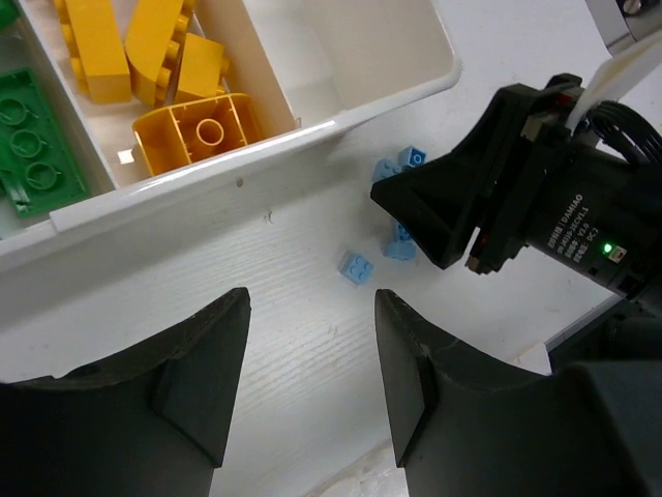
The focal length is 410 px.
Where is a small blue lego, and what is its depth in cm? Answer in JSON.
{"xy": [357, 269], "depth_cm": 27.2}
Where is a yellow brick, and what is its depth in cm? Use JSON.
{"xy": [90, 31], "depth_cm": 18.5}
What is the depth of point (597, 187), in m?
0.179
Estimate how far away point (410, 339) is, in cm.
9.6
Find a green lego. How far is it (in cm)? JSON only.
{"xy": [39, 175], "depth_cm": 19.3}
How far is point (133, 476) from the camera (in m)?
0.066
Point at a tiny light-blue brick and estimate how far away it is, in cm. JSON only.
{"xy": [412, 157], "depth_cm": 29.7}
